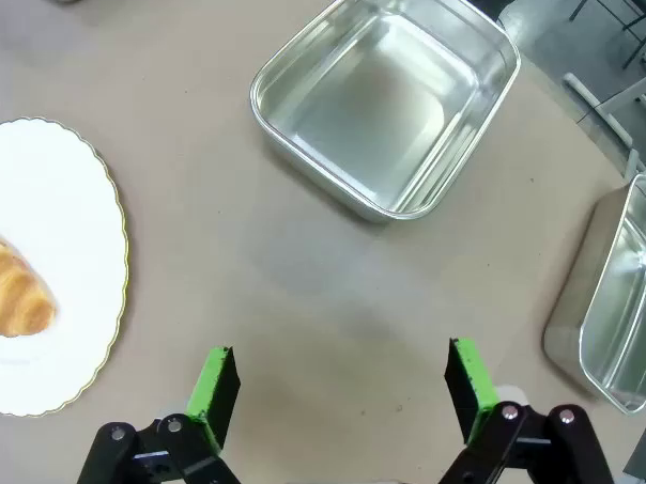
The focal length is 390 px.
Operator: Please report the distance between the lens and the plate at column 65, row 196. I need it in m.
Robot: ~0.230 m.
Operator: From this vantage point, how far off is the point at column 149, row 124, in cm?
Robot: ~25.1 cm.
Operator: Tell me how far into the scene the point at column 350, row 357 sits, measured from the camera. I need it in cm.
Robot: ~24.9 cm.
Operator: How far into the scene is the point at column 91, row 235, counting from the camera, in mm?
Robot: ~227 mm.
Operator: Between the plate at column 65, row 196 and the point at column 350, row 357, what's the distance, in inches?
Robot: ~9.0 in.
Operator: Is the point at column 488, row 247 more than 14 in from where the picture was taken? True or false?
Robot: False.
